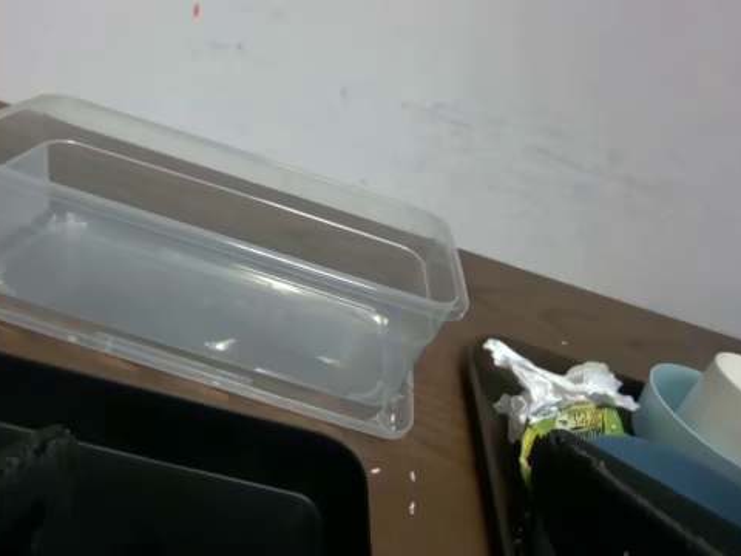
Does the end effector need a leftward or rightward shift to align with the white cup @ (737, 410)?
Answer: right
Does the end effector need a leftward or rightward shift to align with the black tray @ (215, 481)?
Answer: left
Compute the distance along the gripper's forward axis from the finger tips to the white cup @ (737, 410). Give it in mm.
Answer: 191 mm
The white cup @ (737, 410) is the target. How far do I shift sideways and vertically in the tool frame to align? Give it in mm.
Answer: right 289 mm / down 153 mm
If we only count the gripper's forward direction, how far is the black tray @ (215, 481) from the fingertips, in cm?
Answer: 12.0 cm
